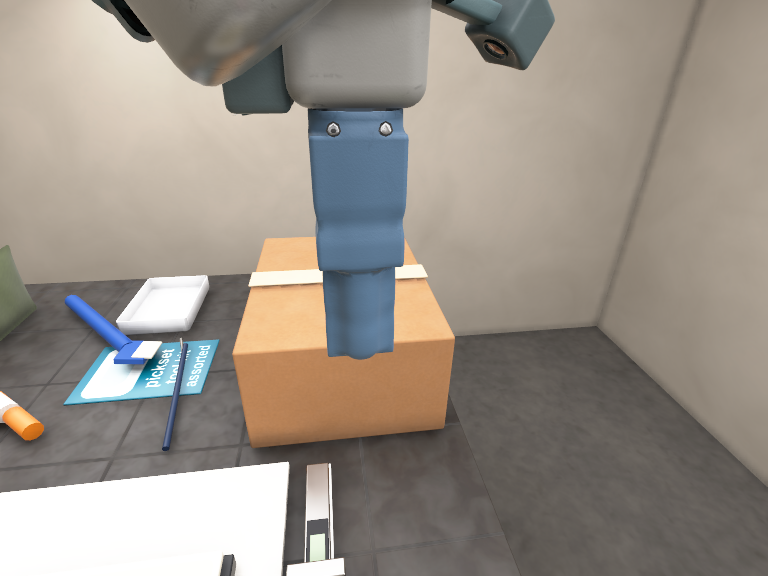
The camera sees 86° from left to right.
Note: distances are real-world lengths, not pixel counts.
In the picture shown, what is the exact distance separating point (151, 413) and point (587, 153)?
6.090 feet

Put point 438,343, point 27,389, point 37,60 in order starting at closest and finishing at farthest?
1. point 438,343
2. point 27,389
3. point 37,60

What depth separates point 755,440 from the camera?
1.441m

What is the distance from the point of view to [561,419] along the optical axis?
5.456ft

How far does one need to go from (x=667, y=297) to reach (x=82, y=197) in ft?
7.949

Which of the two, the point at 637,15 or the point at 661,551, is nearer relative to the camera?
the point at 661,551

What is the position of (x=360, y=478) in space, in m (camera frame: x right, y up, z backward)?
(-0.033, -0.267, -0.577)

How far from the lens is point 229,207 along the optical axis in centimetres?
167.4

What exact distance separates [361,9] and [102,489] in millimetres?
652

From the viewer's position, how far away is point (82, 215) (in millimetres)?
1607

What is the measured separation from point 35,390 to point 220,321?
0.331m

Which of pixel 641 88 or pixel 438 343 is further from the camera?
pixel 641 88

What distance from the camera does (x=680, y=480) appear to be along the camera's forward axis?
1.426 meters

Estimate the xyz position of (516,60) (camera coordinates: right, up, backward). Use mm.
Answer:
(55, 94, -170)

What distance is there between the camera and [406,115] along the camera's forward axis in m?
1.602

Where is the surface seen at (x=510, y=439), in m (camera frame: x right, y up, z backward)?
(0.483, -0.578, -1.570)

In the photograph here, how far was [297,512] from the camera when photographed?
532 millimetres

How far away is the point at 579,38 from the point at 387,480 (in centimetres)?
172.8

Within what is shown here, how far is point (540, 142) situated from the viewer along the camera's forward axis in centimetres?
173.0

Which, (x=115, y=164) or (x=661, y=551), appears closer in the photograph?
(x=661, y=551)

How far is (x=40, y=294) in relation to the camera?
39.63 inches

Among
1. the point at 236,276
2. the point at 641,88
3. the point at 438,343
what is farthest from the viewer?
the point at 641,88

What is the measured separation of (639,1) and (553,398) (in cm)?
157.3
